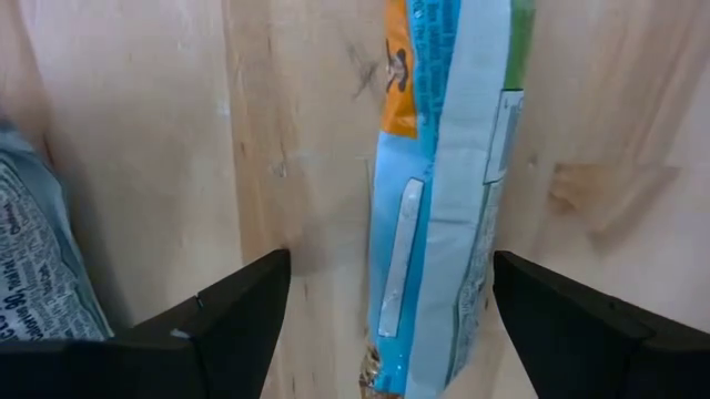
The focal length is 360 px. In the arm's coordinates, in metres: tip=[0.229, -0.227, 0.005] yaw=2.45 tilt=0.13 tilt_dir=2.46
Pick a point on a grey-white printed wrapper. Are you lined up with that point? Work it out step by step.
Grey-white printed wrapper: pixel (32, 266)
Going straight down, the gripper lands at: (391, 265)
Error right in the picture: about -0.099 m
Error up in the picture: about 0.006 m
Picture right, in the arm's axes = (cos(yaw), sin(yaw)) = (cos(2.45), sin(2.45)) = (-0.770, 0.638)
Picture up, in the arm's axes = (-sin(yaw), cos(yaw)) = (-0.638, -0.770)
Move = error right * picture right + error up * picture up = -0.099 * (-0.770, 0.638) + 0.006 * (-0.638, -0.770) = (0.072, -0.068) m
Target = tip + move = (0.229, -0.227) + (0.072, -0.068) = (0.301, -0.295) m
Distance to move = sqrt(0.072^2 + (-0.068)^2) = 0.099 m
Lined up (within 0.02 m)? 0.099 >= 0.02, so no
